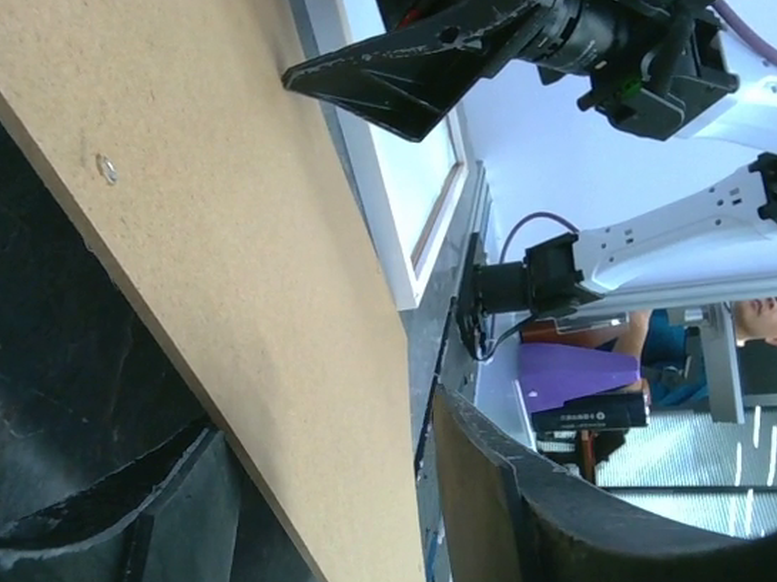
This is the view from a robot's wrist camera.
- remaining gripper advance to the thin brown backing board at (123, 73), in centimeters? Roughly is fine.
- 7 centimeters
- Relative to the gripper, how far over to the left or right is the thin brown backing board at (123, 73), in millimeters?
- 55 millimeters to the left
